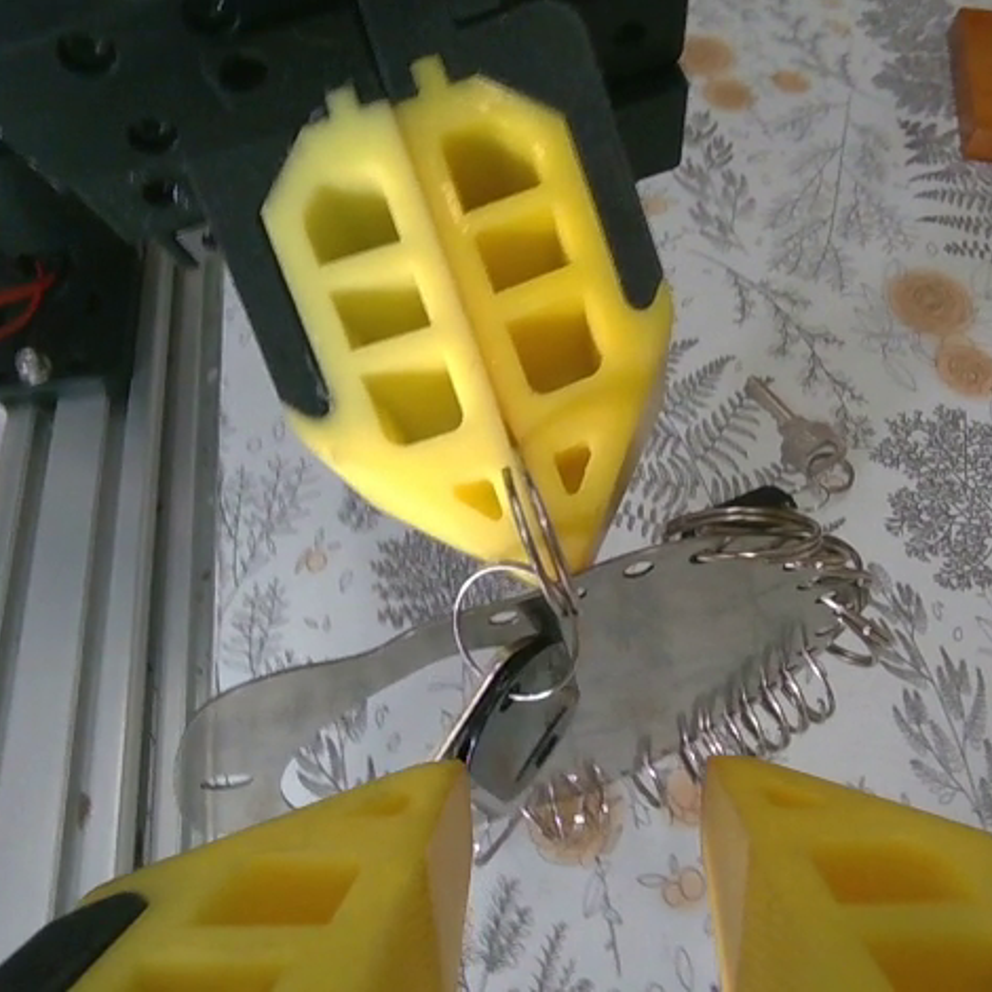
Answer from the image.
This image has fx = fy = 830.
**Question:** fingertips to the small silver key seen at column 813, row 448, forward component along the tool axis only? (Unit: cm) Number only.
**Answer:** 24.2

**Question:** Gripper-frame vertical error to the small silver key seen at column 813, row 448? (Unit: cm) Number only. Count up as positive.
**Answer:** -5.7

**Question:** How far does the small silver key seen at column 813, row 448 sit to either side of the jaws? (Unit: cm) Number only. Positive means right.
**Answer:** 9.7

